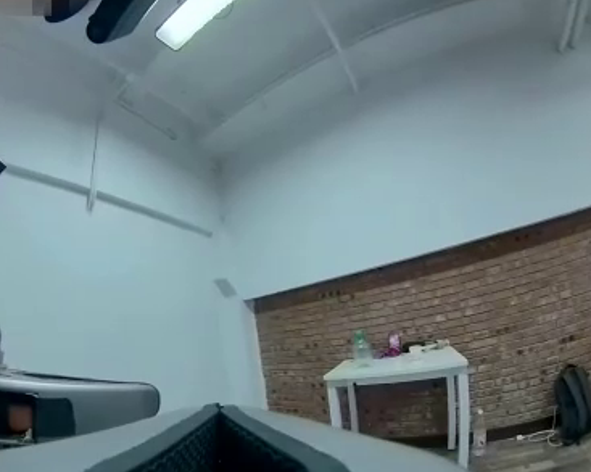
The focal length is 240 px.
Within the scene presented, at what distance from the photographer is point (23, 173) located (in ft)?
2.936

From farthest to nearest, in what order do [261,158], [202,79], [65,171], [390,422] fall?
[261,158] → [202,79] → [390,422] → [65,171]

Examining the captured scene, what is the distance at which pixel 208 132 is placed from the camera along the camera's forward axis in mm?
2496

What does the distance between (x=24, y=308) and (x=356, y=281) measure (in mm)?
2339

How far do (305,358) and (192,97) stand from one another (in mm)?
2766

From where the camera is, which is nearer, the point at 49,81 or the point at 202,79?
the point at 49,81

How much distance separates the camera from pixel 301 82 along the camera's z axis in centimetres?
229.7

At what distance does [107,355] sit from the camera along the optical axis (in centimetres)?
103.4

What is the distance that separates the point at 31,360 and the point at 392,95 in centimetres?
333.3

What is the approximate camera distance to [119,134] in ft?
5.578

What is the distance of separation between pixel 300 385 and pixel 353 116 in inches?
99.77

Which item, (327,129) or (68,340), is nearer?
(68,340)

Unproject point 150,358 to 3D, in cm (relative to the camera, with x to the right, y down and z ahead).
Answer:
(-95.6, 83.0, 130.1)

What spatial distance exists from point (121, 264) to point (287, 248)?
142.7 cm

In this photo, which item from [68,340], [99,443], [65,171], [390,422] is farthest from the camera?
[390,422]

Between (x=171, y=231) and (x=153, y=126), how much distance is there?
1.160 metres

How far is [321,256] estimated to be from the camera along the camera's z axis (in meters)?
2.119

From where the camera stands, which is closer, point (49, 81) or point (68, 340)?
point (68, 340)

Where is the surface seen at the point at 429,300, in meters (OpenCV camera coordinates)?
(1.038, 0.447, 1.821)

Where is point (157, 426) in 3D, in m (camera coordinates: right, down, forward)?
(-0.049, 0.073, 0.064)

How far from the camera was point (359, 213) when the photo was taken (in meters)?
2.086

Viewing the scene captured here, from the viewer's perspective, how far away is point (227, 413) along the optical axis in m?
0.082

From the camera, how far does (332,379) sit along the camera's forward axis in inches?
53.32
